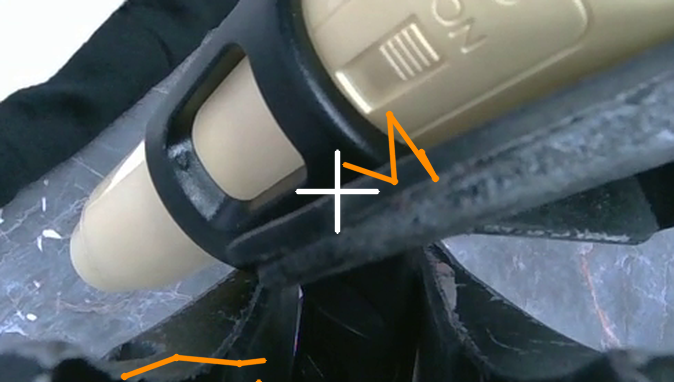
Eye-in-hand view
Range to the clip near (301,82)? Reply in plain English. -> From the lens, the clip near (301,82) is about 76 millimetres away.
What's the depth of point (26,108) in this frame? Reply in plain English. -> Along the camera's viewing axis, point (26,108) is 282 millimetres out.
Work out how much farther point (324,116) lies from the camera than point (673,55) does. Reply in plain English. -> Depth-wise, point (324,116) exceeds point (673,55) by 30 millimetres.
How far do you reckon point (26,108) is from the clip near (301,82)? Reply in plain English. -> The estimated distance from the clip near (301,82) to point (26,108) is 251 millimetres.
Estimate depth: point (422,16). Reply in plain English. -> Measured from the camera, point (422,16) is 68 millimetres away.
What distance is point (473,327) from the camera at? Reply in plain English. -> The camera depth at point (473,327) is 81 millimetres.
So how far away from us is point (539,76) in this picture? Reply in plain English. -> From where the picture was taken, point (539,76) is about 63 millimetres away.
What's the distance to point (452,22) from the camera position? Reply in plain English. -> The camera sees point (452,22) at a depth of 66 millimetres.
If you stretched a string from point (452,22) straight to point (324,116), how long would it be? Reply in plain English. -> The Euclidean distance from point (452,22) to point (324,116) measures 20 millimetres.
